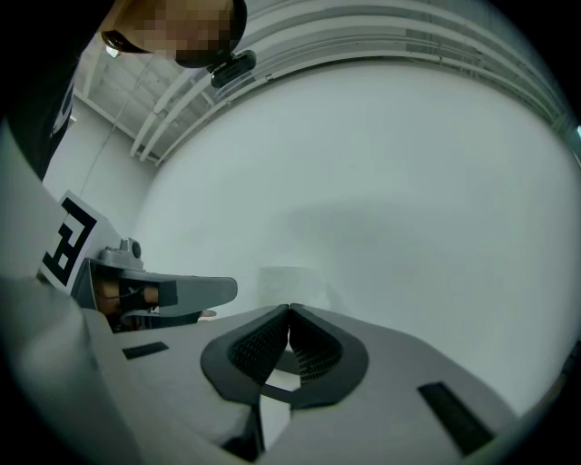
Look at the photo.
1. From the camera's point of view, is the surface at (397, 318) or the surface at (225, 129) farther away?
The surface at (225, 129)
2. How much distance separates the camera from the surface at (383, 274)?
19.1 centimeters
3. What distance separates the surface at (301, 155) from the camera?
34.3 centimeters
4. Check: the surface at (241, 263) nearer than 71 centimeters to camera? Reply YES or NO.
YES
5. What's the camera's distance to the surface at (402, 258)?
18.7 centimeters
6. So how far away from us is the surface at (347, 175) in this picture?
27.3 centimeters
